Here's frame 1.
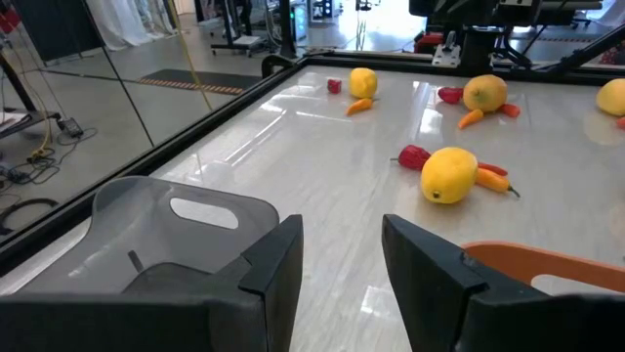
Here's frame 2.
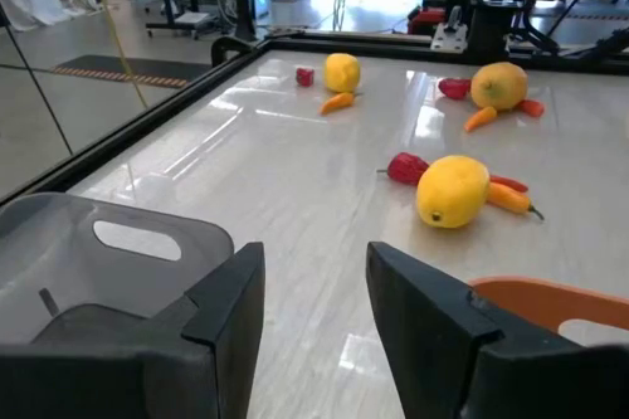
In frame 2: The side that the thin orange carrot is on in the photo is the right.
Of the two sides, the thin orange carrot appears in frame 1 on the right.
